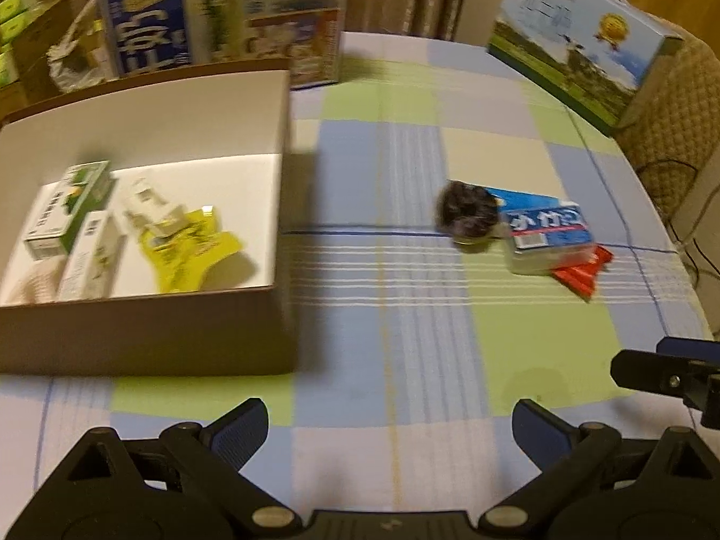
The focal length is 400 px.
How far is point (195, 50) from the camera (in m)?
0.339
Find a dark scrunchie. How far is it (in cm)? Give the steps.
Position in the image: (467, 209)
Edges: (438, 205), (497, 218)
Span in the image = sqrt((497 - 438)^2 + (218 - 205)^2) = 60 px
True span: about 5.6 cm
Depth = focal length * true span / span in the image = 400 * 5.6 / 60 = 37.3 cm
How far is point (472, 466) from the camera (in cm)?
26.6
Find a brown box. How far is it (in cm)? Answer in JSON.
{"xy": [214, 116], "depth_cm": 33.2}
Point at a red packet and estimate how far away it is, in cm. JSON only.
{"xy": [579, 277], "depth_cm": 35.1}
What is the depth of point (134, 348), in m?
0.216
